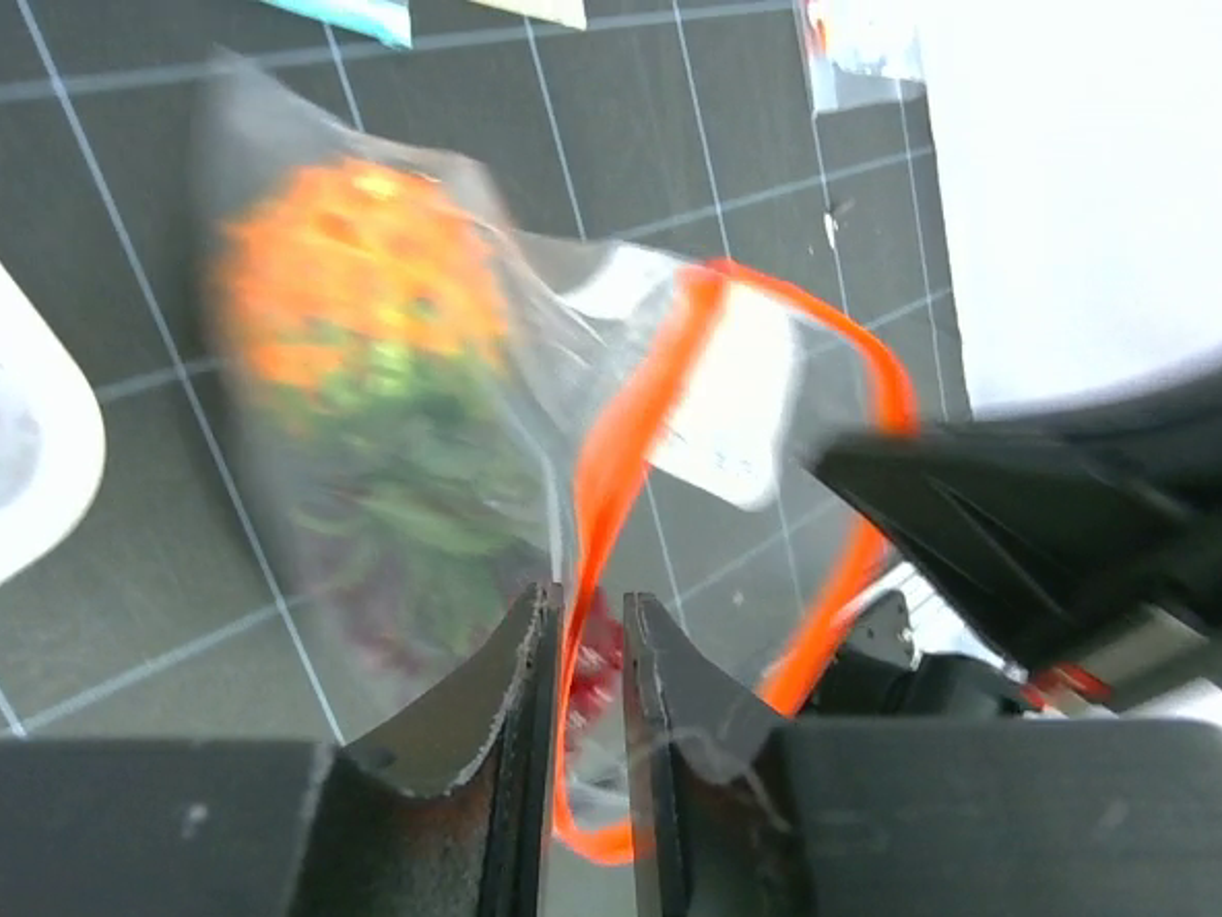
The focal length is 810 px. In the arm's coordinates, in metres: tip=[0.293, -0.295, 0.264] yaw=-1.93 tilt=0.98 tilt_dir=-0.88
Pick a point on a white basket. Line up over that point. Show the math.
White basket: pixel (36, 445)
Where the gripper would land: (251, 509)
Gap right in the image ~ -0.079 m
Gap up in the image ~ 0.028 m
Image right, in the arm's axes = (cos(yaw), sin(yaw)) = (cos(-1.93), sin(-1.93)) = (-0.352, -0.936)
Image up, in the arm's axes = (-sin(yaw), cos(yaw)) = (0.936, -0.352)
Move = gap right * image right + gap up * image up = -0.079 * (-0.352, -0.936) + 0.028 * (0.936, -0.352) = (0.054, 0.064) m
Target = tip + move = (0.293, -0.295) + (0.054, 0.064) = (0.347, -0.231) m
Length of the move = sqrt(0.054**2 + 0.064**2) = 0.084 m
Lined up before moving (within 0.02 m)? 0.084 >= 0.02, so no
